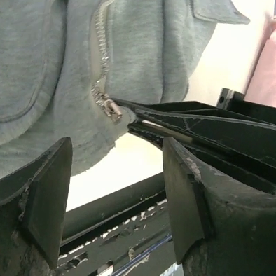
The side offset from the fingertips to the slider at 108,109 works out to 6mm to the left.
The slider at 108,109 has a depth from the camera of 188mm.
